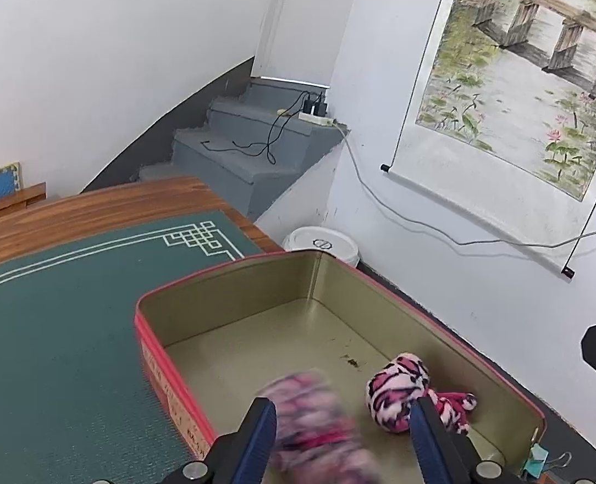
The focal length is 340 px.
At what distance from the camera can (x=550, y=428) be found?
0.81 m

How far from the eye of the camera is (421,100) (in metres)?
1.11

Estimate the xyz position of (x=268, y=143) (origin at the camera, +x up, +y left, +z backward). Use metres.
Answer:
(0.460, 0.142, -1.524)

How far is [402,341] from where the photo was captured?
255 millimetres

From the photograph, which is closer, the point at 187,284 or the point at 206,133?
the point at 187,284

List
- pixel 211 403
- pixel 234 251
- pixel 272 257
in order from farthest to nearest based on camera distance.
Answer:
pixel 234 251 > pixel 272 257 > pixel 211 403

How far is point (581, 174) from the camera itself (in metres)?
0.73

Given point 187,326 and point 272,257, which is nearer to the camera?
point 187,326

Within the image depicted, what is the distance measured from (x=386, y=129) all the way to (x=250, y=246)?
1041 millimetres

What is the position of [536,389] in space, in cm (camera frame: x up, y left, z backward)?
(-49.0, -85.1, -90.0)

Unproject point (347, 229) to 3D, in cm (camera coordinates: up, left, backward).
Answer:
(5.6, -22.1, -150.8)

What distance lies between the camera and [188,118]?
1891 millimetres

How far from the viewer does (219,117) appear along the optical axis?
6.071 ft

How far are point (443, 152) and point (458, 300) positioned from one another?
54.7 cm

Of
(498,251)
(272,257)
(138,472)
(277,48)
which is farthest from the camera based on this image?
(277,48)

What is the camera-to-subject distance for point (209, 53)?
1.74 metres

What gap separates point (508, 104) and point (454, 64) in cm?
24.1

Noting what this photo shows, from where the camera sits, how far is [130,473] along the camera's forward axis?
0.493 feet

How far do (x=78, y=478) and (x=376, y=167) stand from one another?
4.416 ft

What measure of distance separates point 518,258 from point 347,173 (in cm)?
79.5

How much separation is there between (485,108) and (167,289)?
3.633ft

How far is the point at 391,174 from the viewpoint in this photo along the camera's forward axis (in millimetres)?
1274

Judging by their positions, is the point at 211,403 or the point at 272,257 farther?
the point at 272,257
